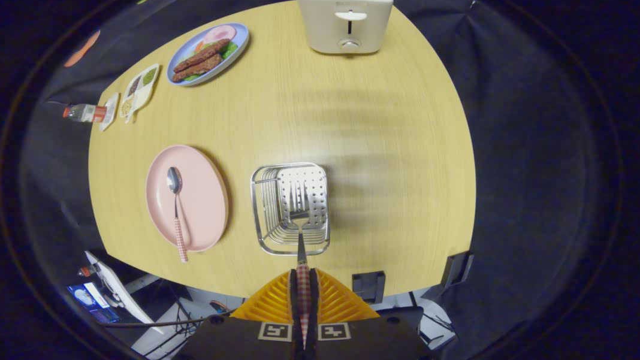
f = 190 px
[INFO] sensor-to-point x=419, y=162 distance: 28 cm.
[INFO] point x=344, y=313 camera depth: 8 cm.
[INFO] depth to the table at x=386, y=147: 28 cm.
